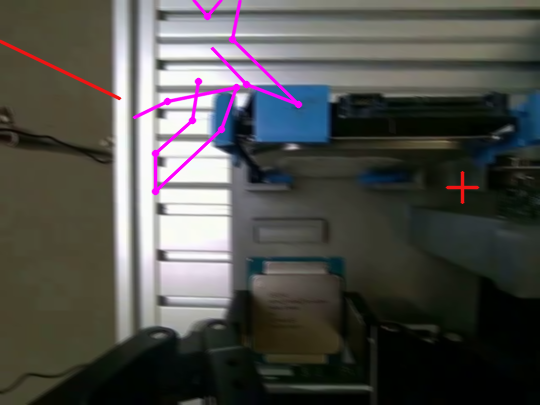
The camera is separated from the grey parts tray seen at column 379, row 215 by 26 centimetres.
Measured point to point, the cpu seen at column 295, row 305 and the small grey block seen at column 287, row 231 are 12 centimetres apart.
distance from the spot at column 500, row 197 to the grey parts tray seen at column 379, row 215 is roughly 8 centimetres
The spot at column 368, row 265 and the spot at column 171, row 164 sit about 18 centimetres from each other.
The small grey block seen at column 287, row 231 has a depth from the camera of 26 centimetres.
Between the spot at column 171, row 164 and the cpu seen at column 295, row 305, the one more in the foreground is the cpu seen at column 295, row 305.
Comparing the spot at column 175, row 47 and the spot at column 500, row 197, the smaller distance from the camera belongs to the spot at column 500, row 197.
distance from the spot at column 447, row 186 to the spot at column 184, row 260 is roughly 22 centimetres
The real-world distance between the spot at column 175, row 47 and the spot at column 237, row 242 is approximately 17 centimetres.
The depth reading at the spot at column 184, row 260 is 28 centimetres.
